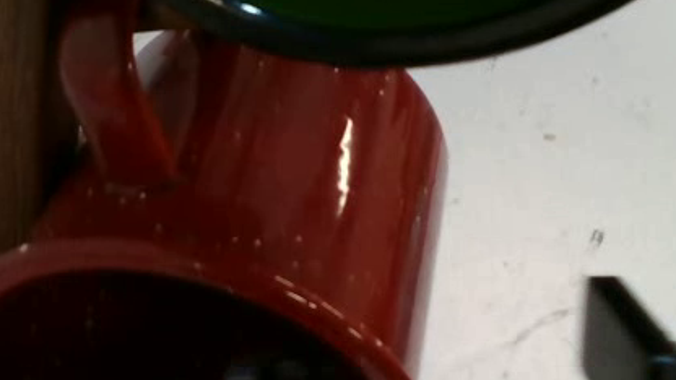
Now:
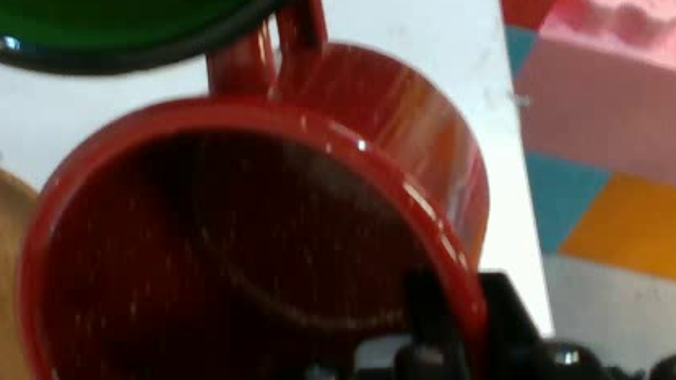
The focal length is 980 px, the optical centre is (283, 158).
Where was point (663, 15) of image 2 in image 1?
out of view
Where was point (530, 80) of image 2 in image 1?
out of view
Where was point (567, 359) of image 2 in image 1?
on the gripper
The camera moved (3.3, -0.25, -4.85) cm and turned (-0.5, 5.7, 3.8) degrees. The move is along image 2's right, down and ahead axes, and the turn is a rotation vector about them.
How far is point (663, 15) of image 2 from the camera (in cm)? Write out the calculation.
Match in image 1: out of view, so can't triangulate
Depth by eye ≈ 97.1 cm
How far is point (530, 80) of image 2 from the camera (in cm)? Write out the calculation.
Match in image 1: out of view, so can't triangulate
Depth by eye ≈ 101.7 cm
